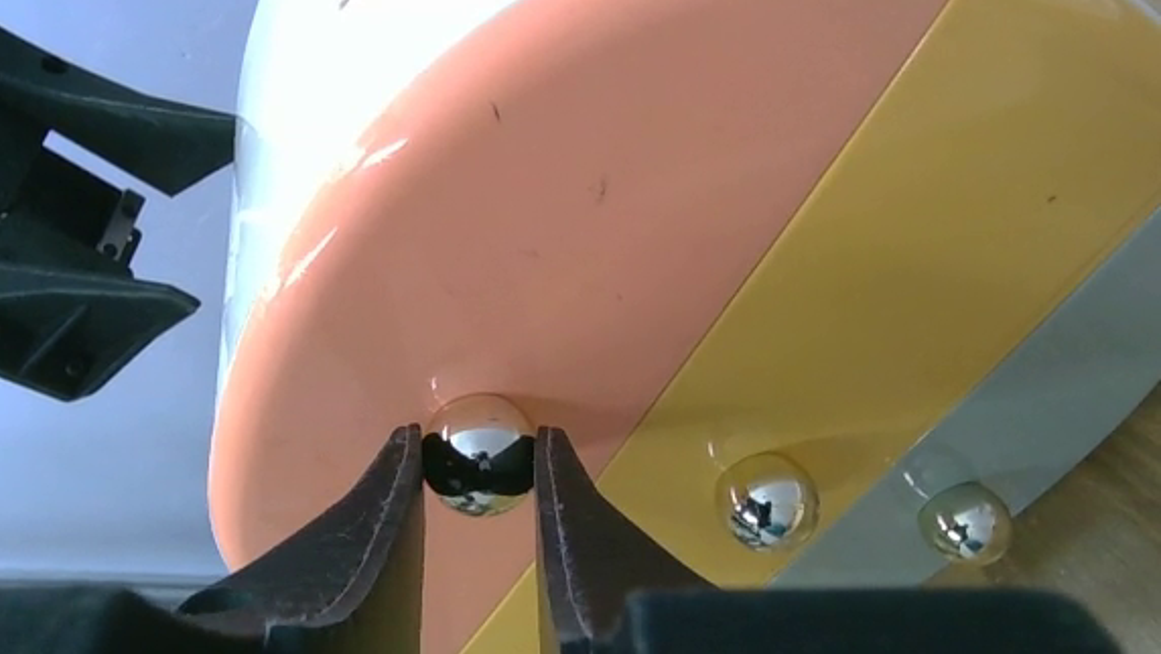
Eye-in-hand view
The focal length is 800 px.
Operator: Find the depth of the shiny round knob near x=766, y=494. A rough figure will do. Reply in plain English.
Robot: The camera is 19 centimetres from the shiny round knob near x=766, y=494.
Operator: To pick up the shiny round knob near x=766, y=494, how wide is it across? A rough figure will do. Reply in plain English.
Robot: Close to 2 centimetres.
